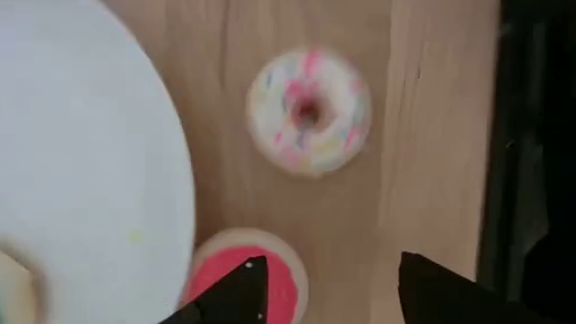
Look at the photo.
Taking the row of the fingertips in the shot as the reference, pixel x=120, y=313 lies below it.
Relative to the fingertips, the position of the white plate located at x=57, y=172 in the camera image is higher.
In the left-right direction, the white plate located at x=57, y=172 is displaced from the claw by 0.11 metres left.
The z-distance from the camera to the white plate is 0.16 metres.
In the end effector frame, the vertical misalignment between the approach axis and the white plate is 0.01 metres up.
